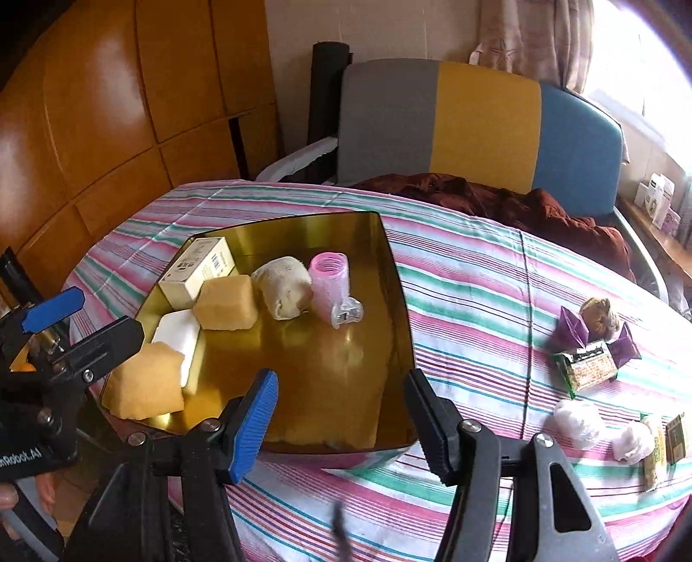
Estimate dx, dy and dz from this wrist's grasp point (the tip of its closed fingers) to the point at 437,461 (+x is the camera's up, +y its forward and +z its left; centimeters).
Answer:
(-1.3, -6.2, -2.9)

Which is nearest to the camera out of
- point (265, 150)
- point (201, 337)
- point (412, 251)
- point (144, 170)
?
point (201, 337)

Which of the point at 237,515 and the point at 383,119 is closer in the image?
the point at 237,515

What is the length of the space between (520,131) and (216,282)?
977 mm

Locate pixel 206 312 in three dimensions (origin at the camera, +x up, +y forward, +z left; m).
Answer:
(-0.011, 0.261, 0.142)

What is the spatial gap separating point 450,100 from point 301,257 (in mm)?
819

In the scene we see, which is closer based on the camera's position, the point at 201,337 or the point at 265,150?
the point at 201,337

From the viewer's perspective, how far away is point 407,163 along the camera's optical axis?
0.865 m

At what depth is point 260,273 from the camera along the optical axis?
0.288 metres

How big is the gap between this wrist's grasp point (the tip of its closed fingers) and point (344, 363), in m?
0.113

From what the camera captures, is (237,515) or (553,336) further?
(553,336)

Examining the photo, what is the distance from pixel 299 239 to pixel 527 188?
0.836 m

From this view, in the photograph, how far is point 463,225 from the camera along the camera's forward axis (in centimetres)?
39.6

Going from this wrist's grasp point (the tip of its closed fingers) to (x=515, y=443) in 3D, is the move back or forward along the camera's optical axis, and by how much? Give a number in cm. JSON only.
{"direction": "back", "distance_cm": 6.4}

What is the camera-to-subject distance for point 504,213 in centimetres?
61.5

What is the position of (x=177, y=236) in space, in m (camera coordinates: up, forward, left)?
(0.131, 0.452, 0.326)

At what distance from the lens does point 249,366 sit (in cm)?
24.4

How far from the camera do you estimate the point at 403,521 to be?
14.0cm

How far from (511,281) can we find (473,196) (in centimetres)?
39.4

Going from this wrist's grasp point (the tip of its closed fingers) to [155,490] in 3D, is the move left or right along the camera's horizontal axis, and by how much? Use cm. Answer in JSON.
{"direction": "left", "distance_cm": 5.5}

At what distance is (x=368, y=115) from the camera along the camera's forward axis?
0.822 metres

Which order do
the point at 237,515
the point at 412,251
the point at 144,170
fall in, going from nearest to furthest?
1. the point at 237,515
2. the point at 412,251
3. the point at 144,170

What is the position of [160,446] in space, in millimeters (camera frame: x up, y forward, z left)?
(-48, 63, 59)

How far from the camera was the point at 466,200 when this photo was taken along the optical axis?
0.595 m

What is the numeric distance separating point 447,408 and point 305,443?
14.6 centimetres

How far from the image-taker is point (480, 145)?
2.294 ft

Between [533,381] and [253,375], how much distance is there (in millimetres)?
276
